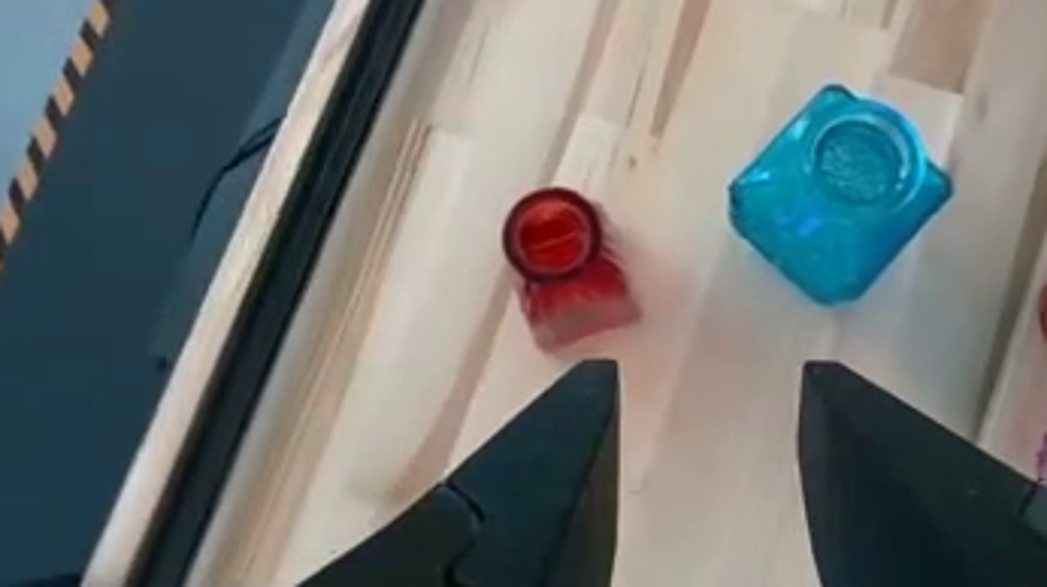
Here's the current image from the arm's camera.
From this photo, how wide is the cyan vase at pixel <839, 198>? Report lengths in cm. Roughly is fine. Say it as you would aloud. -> Eight centimetres
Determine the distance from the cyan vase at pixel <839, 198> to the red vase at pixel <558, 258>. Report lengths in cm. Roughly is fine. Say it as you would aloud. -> Eleven centimetres
